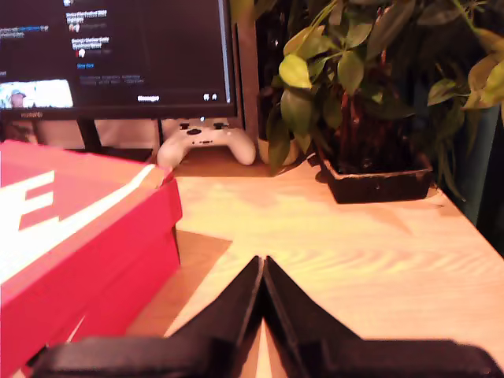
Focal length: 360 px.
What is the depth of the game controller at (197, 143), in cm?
58.2
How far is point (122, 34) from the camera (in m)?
0.425
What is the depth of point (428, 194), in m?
0.472
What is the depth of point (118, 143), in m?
0.651
